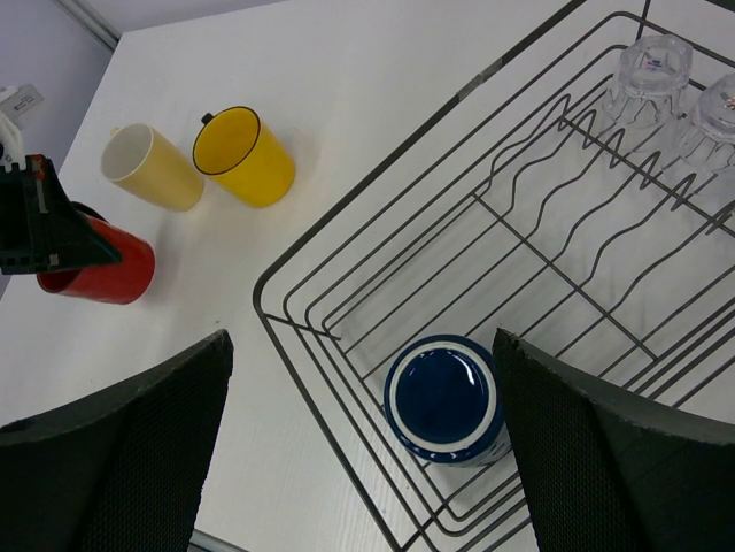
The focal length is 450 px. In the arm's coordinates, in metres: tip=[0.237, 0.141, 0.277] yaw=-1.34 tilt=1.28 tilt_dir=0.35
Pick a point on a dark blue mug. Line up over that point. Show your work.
Dark blue mug: pixel (442, 405)
Spot straight below the gripper: (454, 398)
Error right in the picture ≈ -0.007 m
Error up in the picture ≈ -0.003 m
Picture right, in the arm's axes = (cos(yaw), sin(yaw)) = (cos(-1.34), sin(-1.34)) = (0.229, -0.973)
Picture up, in the arm's axes = (-sin(yaw), cos(yaw)) = (0.973, 0.229)
Move = error right × picture right + error up × picture up = -0.007 × (0.229, -0.973) + (-0.003) × (0.973, 0.229) = (-0.005, 0.006) m
Target = tip + move = (0.237, 0.141) + (-0.005, 0.006) = (0.232, 0.147) m
Length of the move = √((-0.005)² + 0.006²) = 0.008 m
Lined up already (within 0.02 m)? 0.008 < 0.02, so yes
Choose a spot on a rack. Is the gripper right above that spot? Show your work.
Rack: pixel (555, 236)
Spot straight below the gripper: (454, 398)
Error right in the picture ≈ 0.083 m
Error up in the picture ≈ 0.150 m
Picture right, in the arm's axes = (cos(yaw), sin(yaw)) = (cos(-1.34), sin(-1.34)) = (0.229, -0.973)
Picture up, in the arm's axes = (-sin(yaw), cos(yaw)) = (0.973, 0.229)
Move = error right × picture right + error up × picture up = 0.083 × (0.229, -0.973) + 0.150 × (0.973, 0.229) = (0.165, -0.046) m
Target = tip + move = (0.237, 0.141) + (0.165, -0.046) = (0.402, 0.095) m
Length of the move = √(0.165² + (-0.046)²) = 0.171 m
Lined up (within 0.02 m)? 0.171 ≥ 0.02, so no
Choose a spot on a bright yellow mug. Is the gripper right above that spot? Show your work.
Bright yellow mug: pixel (241, 135)
Spot straight below the gripper: (454, 398)
Error right in the picture ≈ -0.234 m
Error up in the picture ≈ 0.320 m
Picture right, in the arm's axes = (cos(yaw), sin(yaw)) = (cos(-1.34), sin(-1.34)) = (0.229, -0.973)
Picture up, in the arm's axes = (-sin(yaw), cos(yaw)) = (0.973, 0.229)
Move = error right × picture right + error up × picture up = -0.234 × (0.229, -0.973) + 0.320 × (0.973, 0.229) = (0.258, 0.301) m
Target = tip + move = (0.237, 0.141) + (0.258, 0.301) = (0.495, 0.442) m
Length of the move = √(0.258² + 0.301²) = 0.396 m
Lined up (within 0.02 m)? 0.396 ≥ 0.02, so no
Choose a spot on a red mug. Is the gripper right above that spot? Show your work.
Red mug: pixel (121, 282)
Spot straight below the gripper: (454, 398)
Error right in the picture ≈ -0.355 m
Error up in the picture ≈ 0.144 m
Picture right, in the arm's axes = (cos(yaw), sin(yaw)) = (cos(-1.34), sin(-1.34)) = (0.229, -0.973)
Picture up, in the arm's axes = (-sin(yaw), cos(yaw)) = (0.973, 0.229)
Move = error right × picture right + error up × picture up = -0.355 × (0.229, -0.973) + 0.144 × (0.973, 0.229) = (0.059, 0.378) m
Target = tip + move = (0.237, 0.141) + (0.059, 0.378) = (0.296, 0.519) m
Length of the move = √(0.059² + 0.378²) = 0.383 m
Lined up (within 0.02 m)? 0.383 ≥ 0.02, so no
